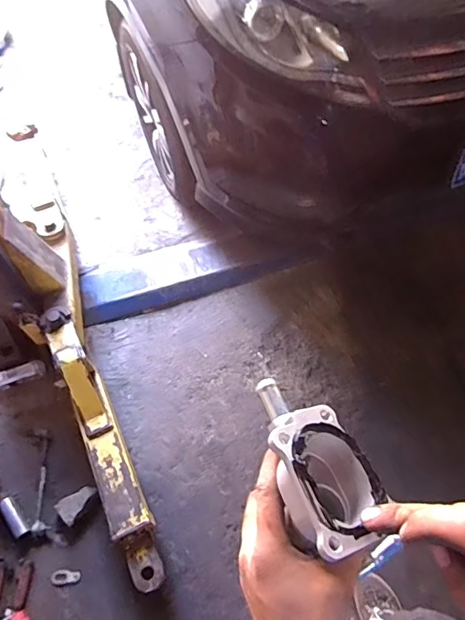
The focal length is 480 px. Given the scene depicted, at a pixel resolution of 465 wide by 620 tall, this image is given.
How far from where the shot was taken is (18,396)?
5.660ft

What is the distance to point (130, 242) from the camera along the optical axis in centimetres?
216.1

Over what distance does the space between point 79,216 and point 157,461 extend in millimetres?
1250

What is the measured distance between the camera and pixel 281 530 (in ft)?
1.06

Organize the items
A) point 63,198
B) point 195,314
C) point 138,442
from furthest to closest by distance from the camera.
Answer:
point 63,198
point 195,314
point 138,442

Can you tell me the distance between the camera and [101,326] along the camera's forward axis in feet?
6.23

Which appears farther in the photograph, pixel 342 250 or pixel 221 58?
pixel 342 250

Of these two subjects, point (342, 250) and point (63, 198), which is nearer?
point (342, 250)

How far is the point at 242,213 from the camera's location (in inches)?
69.78

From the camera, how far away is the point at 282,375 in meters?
1.73

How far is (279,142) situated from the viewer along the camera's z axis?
1.48m

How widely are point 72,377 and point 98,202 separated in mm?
1079

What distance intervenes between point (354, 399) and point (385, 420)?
0.12 m

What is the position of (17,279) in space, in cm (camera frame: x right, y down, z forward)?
(-67.8, -9.4, 156.8)

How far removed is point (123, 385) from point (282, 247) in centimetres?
78.4

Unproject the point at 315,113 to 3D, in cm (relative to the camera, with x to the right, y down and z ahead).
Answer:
(24.7, -57.7, 142.5)

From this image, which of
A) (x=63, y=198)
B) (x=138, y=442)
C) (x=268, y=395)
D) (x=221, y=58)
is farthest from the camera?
(x=63, y=198)

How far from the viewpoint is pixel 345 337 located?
1.85 meters

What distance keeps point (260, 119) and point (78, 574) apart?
1436 mm

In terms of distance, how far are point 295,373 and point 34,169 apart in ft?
5.38

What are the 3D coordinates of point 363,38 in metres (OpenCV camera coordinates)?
(0.331, -0.679, 1.212)

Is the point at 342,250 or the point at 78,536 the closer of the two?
the point at 78,536

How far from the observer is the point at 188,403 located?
5.532 feet
